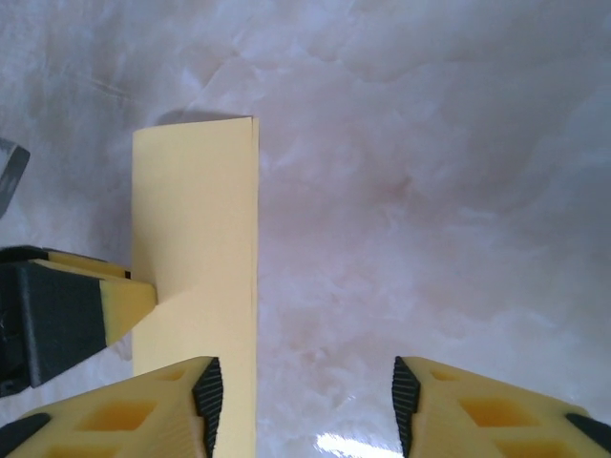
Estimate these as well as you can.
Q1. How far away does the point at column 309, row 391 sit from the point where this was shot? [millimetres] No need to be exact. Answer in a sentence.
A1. I'd estimate 180 millimeters.

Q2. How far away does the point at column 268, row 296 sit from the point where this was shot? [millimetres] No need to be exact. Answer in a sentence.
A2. I'd estimate 196 millimeters.

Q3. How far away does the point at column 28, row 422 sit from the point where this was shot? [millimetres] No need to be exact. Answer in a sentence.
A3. I'd estimate 62 millimeters.

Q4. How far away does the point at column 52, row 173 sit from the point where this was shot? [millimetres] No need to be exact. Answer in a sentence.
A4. I'd estimate 349 millimeters.

